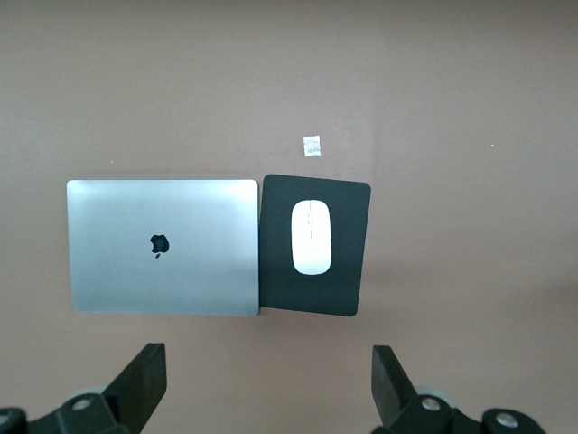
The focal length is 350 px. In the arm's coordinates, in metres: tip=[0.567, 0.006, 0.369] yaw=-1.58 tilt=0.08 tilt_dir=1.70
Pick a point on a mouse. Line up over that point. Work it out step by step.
Mouse: at (312, 236)
Where the gripper would land: (303, 237)
Offset right in the image ≈ 0.012 m
Offset up in the image ≈ 0.001 m
Image right, in the arm's axes = (cos(yaw), sin(yaw)) = (cos(-1.58), sin(-1.58)) = (-0.009, -1.000)
Image up, in the arm's axes = (-sin(yaw), cos(yaw)) = (1.000, -0.009)
Move = offset right × image right + offset up × image up = 0.012 × (-0.009, -1.000) + 0.001 × (1.000, -0.009) = (0.001, -0.012) m
Goal = tip + move = (0.567, 0.006) + (0.001, -0.012) = (0.568, -0.006) m
Distance to move = √(0.001² + (-0.012)²) = 0.012 m
Lined up before moving (within 0.02 m)? 0.012 < 0.02, so yes
